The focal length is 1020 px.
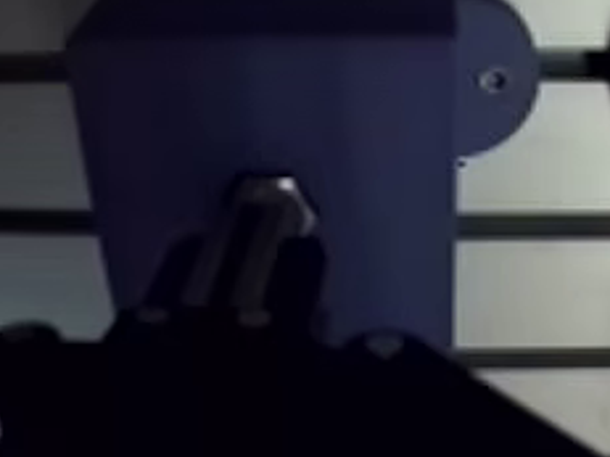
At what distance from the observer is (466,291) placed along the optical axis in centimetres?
29.5

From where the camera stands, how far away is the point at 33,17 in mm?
260

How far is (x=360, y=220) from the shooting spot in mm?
200

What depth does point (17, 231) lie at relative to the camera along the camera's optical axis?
302mm

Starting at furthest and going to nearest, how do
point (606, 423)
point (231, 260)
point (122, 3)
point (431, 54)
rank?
point (606, 423) > point (122, 3) > point (431, 54) > point (231, 260)

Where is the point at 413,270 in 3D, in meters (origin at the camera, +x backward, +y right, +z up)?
(-0.206, 0.022, -0.009)

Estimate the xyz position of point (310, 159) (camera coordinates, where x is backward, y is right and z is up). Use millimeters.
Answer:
(-194, 1, 13)

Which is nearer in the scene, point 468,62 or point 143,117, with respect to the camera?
point 143,117

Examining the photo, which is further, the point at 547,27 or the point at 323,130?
the point at 547,27

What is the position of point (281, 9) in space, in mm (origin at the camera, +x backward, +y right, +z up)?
(-193, -5, 42)

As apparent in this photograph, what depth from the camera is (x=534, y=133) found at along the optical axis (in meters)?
0.264

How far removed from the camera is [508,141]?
266mm

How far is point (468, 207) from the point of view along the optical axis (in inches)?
10.97

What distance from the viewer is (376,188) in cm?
19.6

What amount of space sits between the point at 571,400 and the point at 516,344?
0.032 metres

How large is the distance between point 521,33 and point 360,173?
7.3 centimetres

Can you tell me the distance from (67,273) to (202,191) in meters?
0.122

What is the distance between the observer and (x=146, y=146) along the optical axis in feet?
0.645

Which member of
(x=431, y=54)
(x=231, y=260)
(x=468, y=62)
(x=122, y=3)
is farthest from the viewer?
(x=468, y=62)

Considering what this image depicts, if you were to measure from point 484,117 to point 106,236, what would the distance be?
0.100 metres
